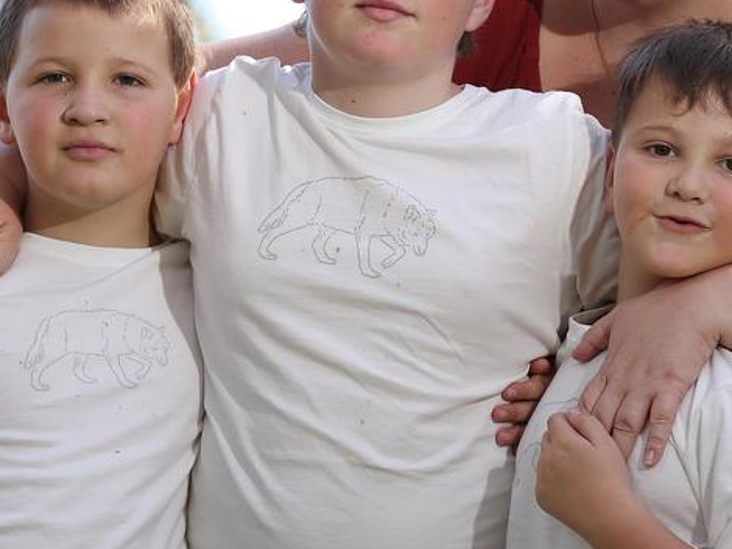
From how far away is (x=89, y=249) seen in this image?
2471mm

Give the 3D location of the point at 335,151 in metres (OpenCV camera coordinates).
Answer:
(-0.04, -0.17, 2.36)

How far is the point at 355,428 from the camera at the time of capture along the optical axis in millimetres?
2245

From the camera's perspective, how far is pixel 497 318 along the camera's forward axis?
2.29 m

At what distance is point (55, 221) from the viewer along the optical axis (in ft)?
8.20

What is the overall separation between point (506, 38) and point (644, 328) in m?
0.73

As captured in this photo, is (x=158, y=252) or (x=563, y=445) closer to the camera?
(x=563, y=445)

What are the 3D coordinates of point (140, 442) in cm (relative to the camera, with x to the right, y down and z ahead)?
(-31, 23, 235)

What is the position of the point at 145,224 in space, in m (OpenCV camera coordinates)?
(-0.33, -0.07, 2.52)

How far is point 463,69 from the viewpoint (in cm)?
267

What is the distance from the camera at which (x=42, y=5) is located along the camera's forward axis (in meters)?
2.42

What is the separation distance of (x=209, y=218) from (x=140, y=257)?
153 mm

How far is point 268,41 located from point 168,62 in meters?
0.35

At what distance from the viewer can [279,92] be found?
8.09ft

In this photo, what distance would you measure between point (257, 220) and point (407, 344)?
0.27 meters

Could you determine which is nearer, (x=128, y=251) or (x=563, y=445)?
(x=563, y=445)

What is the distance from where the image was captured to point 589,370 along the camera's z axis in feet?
7.32

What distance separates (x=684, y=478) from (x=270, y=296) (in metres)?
0.60

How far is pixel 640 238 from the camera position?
2.18 m

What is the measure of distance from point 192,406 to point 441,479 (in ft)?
1.25
